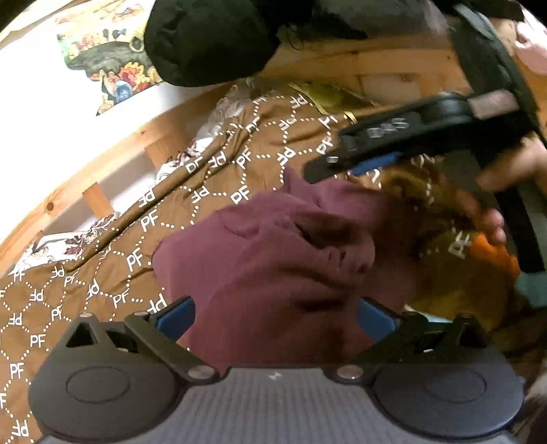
What is the depth value of the black padded jacket seen at (211, 37) (metres)?
0.310 metres
Compute the depth of the wooden bed rail seen at (119, 147) in camera coordinates. Give it in metres.
0.485 metres
Camera distance of the brown patterned bedspread seen at (102, 272) (metres)?
0.344 metres
What's the range from the camera to the point at (463, 248) (metres)?
0.209 metres
Please estimate how far the wooden bed rail seen at (119, 147) lies from the point at (162, 114). Give it in metres.
0.135 metres
Please compare the point at (143, 269) and the point at (160, 157) and say which is nearer to the camera.
the point at (143, 269)
